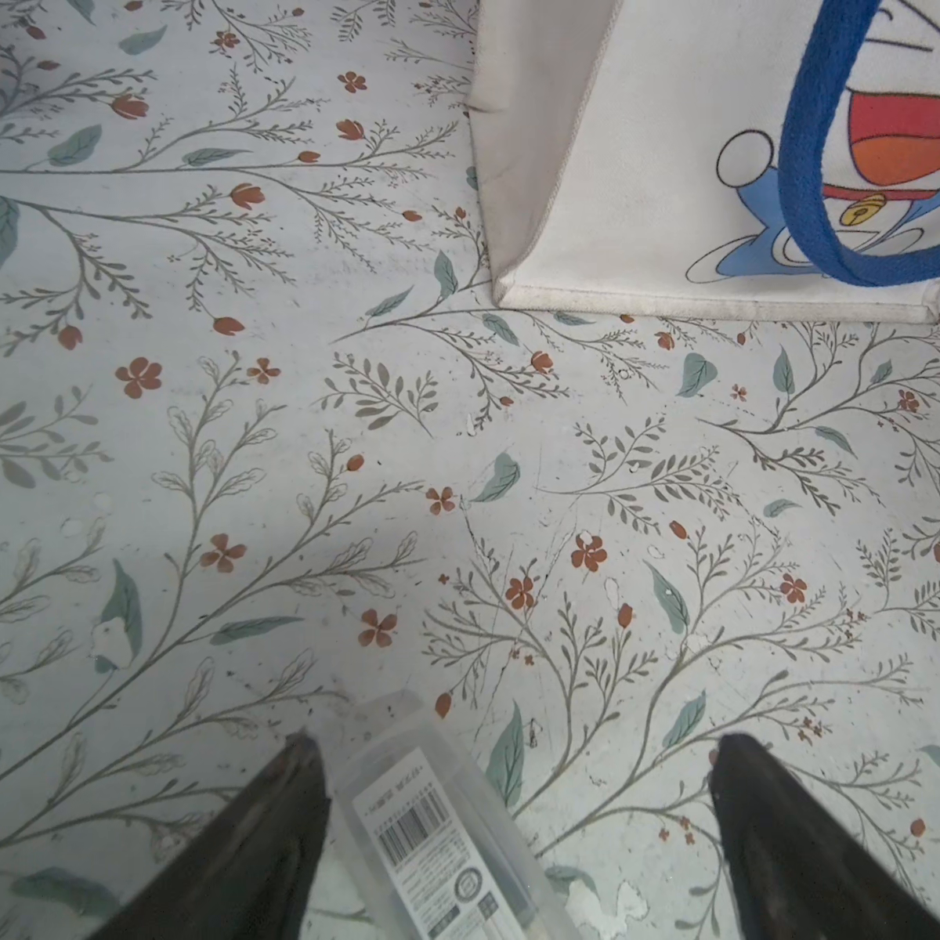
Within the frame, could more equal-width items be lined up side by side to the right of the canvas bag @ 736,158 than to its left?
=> no
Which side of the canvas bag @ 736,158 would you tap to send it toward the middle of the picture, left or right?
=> right
